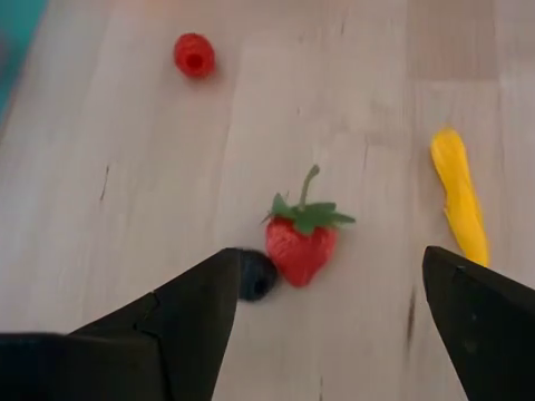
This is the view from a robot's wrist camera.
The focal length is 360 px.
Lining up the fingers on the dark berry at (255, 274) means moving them 3 cm to the left and 3 cm down.
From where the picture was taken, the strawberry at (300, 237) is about 15 cm away.
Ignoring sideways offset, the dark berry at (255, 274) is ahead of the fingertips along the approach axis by 4 cm.
